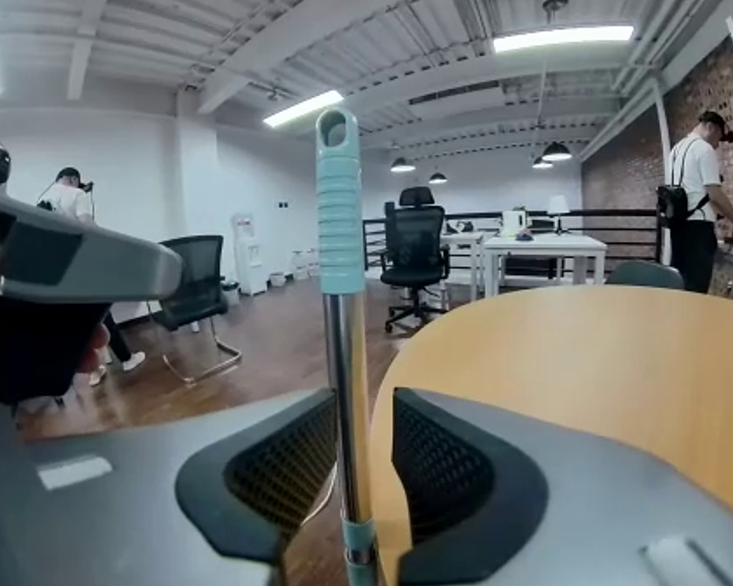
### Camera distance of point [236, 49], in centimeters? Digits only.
190.3

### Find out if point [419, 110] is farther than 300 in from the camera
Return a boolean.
false

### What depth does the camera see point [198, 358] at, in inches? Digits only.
75.7

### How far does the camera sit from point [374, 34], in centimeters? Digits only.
192.8

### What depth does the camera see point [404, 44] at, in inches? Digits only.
84.2

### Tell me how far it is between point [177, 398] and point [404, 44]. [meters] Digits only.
3.843

